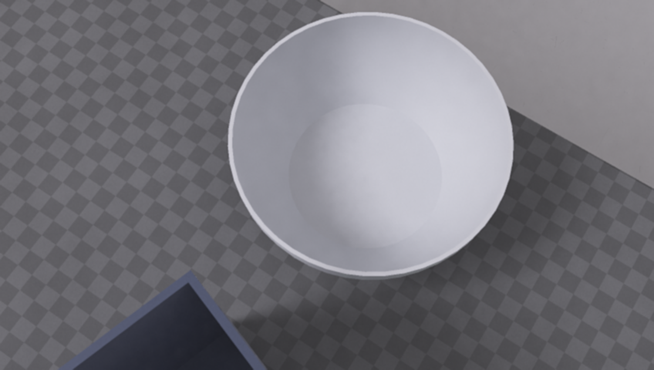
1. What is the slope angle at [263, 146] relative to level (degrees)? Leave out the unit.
58
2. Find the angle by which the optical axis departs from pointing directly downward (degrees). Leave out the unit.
19
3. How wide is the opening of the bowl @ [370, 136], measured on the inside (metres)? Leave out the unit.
0.118
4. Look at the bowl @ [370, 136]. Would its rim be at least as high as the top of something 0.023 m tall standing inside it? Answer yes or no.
yes
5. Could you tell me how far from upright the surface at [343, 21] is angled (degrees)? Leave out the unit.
4
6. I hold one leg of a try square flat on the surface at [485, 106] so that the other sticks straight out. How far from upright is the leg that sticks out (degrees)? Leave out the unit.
76
